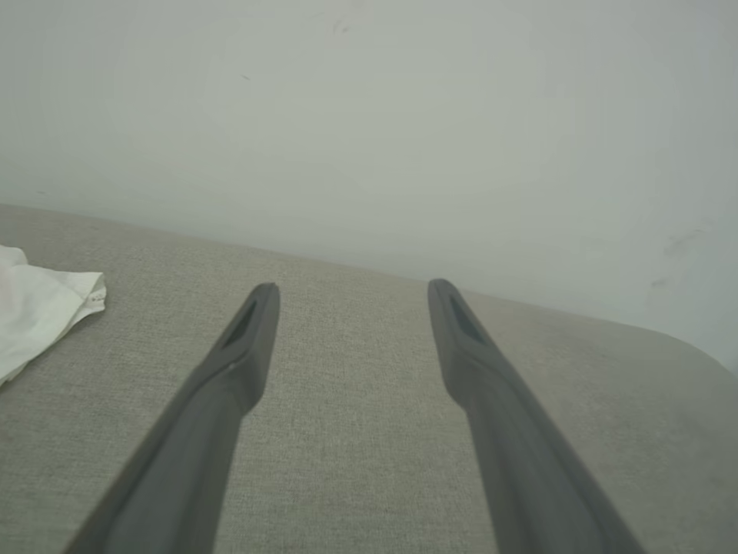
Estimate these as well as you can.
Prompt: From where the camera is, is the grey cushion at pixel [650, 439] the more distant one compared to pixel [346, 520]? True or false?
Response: True

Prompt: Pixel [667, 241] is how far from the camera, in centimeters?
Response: 71.2 cm

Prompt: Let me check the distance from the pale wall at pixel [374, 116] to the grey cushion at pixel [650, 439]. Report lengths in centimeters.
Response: 49.1 cm

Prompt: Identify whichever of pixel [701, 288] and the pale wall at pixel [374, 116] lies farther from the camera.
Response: Pixel [701, 288]

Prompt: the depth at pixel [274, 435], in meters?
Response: 0.240 m

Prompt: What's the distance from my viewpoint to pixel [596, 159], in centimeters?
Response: 60.7 cm

